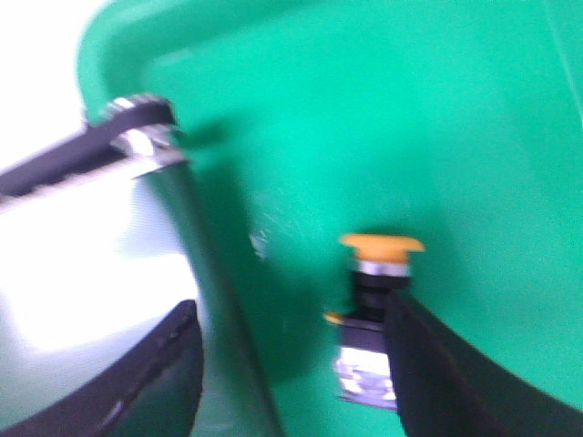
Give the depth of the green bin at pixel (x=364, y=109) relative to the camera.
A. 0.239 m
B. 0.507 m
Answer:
A
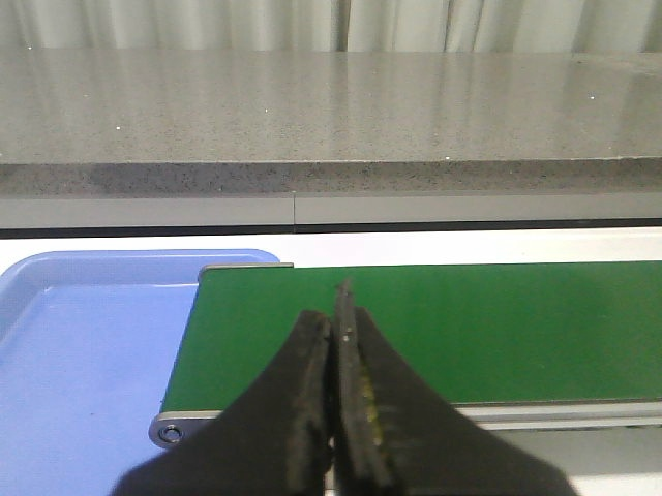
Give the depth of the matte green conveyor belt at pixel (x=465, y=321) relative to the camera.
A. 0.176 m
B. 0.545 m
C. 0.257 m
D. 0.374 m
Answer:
D
